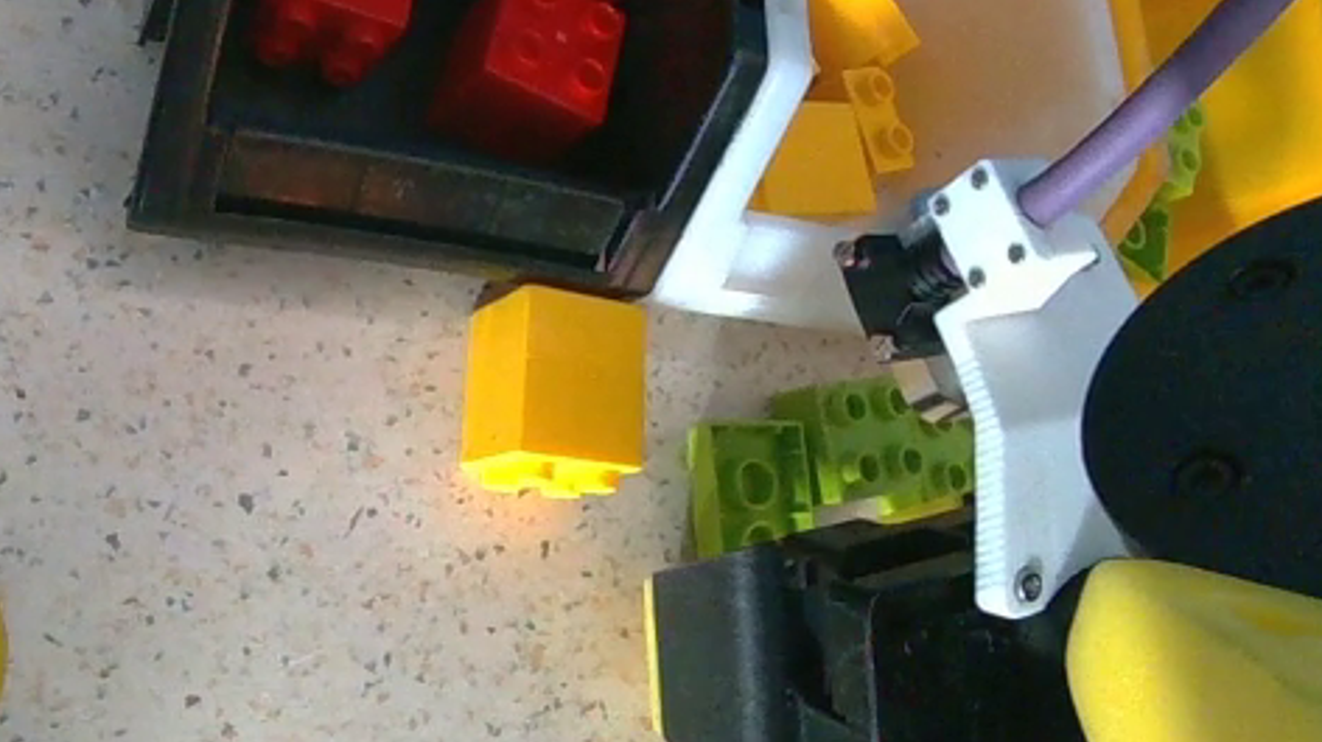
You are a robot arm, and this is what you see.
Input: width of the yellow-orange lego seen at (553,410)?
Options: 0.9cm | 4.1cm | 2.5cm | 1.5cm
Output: 4.1cm
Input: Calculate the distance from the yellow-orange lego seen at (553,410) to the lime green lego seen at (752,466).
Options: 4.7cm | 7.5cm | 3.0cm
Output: 7.5cm
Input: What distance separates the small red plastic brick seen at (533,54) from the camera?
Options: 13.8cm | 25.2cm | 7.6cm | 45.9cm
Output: 25.2cm
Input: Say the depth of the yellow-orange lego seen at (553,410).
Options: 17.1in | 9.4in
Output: 9.4in
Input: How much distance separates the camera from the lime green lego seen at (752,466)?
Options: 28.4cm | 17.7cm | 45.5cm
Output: 28.4cm
